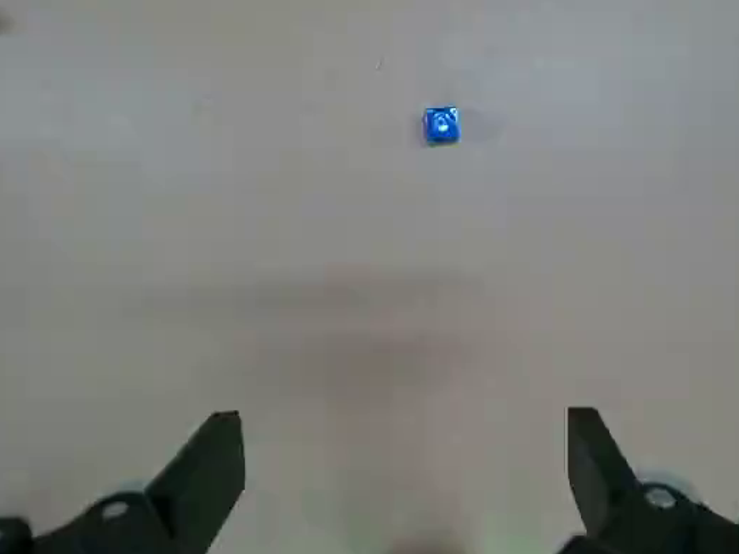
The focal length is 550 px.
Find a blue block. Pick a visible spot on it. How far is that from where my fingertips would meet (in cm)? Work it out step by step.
Where the fingertips would meet: at (410, 412), depth ≈ 15.6 cm
Blue block: at (440, 120), depth ≈ 56.0 cm
Ahead = object depth − fingertip depth = 56.0 − 15.6 = 40.4 cm
Right of the fingertips ≈ 0.9 cm
Down from the fingertips ≈ -15.5 cm
Distance = √(ahead² + right² + down²) = √(40.4² + 0.9² + (-15.5)²) = 43.3 cm
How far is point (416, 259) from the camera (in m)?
0.59
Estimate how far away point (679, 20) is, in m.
0.56
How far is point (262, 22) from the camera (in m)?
0.57
